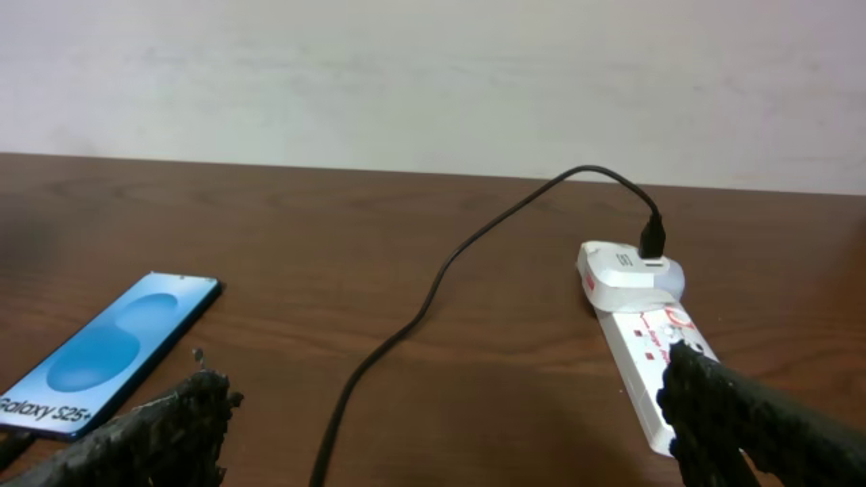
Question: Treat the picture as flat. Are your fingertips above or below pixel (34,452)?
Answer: above

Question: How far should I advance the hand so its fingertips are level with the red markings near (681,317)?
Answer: about 20.6 cm

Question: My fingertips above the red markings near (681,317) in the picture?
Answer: no

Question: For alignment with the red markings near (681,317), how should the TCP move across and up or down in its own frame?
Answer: 18.9 cm right, then 11.7 cm down

